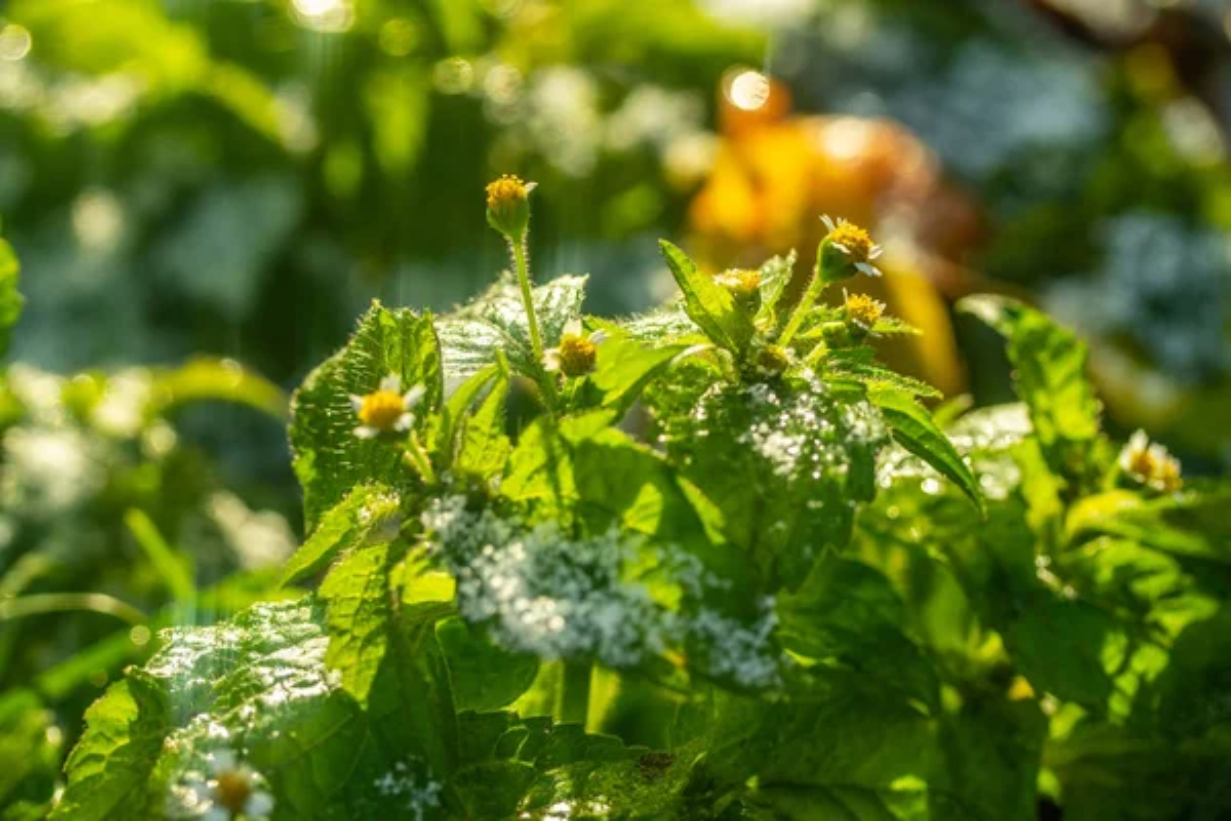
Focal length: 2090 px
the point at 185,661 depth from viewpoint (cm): 19.3
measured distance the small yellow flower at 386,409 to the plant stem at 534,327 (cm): 2.0
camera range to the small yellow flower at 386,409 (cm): 18.4
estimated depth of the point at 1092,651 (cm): 21.8
